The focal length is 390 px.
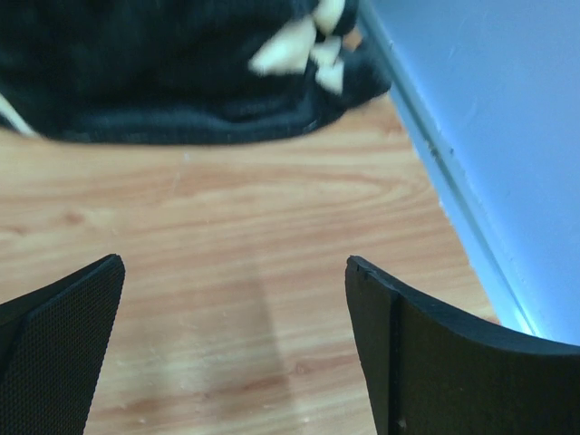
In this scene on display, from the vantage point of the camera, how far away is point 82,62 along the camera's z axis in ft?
0.677

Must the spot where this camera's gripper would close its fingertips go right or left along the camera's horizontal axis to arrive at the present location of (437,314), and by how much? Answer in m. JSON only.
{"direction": "right", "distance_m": 0.055}

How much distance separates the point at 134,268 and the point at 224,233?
5.9cm

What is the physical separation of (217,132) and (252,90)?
0.038m

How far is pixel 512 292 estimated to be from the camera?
34.7 centimetres

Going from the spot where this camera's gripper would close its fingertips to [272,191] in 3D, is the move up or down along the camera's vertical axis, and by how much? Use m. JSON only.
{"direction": "up", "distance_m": 0.037}

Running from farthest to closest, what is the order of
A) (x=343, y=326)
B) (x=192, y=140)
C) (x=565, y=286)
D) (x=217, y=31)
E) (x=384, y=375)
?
(x=565, y=286), (x=192, y=140), (x=343, y=326), (x=217, y=31), (x=384, y=375)

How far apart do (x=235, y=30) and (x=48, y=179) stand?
0.145 metres

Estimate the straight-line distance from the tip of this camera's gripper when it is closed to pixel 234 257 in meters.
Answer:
0.093

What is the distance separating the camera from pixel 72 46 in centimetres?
19.8

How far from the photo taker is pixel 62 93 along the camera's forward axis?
0.717 ft

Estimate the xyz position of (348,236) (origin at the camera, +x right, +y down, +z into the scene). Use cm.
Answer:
(3.9, 1.3, 27.3)

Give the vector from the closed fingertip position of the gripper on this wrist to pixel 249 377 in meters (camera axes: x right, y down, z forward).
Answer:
(-0.001, 0.068, 0.063)

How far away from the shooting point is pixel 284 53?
0.258 meters

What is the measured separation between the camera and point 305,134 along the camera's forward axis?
0.303 metres

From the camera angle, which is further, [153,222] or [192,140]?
[192,140]

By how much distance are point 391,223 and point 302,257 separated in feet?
0.251

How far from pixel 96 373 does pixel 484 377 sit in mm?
110

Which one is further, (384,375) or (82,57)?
(82,57)

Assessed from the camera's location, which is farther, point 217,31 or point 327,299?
point 327,299

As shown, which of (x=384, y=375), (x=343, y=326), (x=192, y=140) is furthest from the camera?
(x=192, y=140)

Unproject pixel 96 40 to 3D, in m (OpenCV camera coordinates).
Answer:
(-0.104, -0.096, 0.198)

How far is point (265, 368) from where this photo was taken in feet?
0.707

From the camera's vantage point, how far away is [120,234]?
224 millimetres

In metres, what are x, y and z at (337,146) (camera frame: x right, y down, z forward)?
(0.036, -0.055, 0.308)

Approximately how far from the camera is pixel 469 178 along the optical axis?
391 millimetres

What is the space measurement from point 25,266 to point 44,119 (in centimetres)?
9.2
